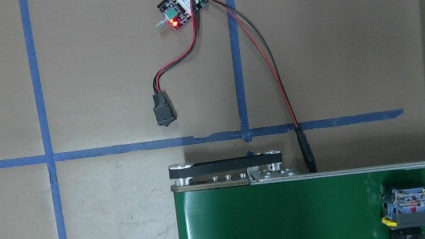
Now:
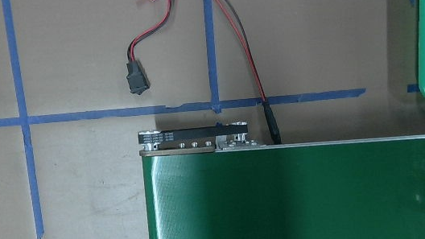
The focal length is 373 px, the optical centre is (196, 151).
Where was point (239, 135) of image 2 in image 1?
[273, 165]
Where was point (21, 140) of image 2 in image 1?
[47, 178]
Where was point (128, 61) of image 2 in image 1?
[154, 93]
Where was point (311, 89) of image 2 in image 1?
[346, 112]
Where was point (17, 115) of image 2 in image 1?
[42, 153]
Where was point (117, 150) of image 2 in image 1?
[145, 184]
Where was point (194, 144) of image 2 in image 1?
[228, 177]
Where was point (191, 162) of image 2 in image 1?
[225, 196]
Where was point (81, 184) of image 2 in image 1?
[109, 221]
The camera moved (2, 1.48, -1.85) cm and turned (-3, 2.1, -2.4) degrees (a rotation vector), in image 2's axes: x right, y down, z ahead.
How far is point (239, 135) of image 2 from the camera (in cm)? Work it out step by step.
Match in image 1: (273, 165)
Lens distortion: small
Without the rotation = (273, 165) rotated by (3, -2.1, 2.4) degrees = (259, 148)
Disparity in x = 259 - 239 = 20 px
Pixels from centre = 259 - 196 = 63 px
Depth = (focal length * move right - pixels from centre * move ahead) / disparity = (373 * 2 - 63 * (-1.85)) / 20 = (746 - (-116.55)) / 20 = 862.55 / 20 = 43.1 cm
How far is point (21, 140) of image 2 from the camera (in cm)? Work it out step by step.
Match in image 1: (47, 178)
Lens distortion: small
Without the rotation = (47, 178) rotated by (3, -2.1, 2.4) degrees = (31, 152)
Disparity in y = 152 - 140 = 12 px
Pixels from centre = 152 - 151 = 1 px
Depth = (focal length * move down - pixels from centre * move ahead) / disparity = (373 * 1.48 - 1 * (-1.85)) / 12 = (552.04 - (-1.85)) / 12 = 553.89 / 12 = 46.2 cm
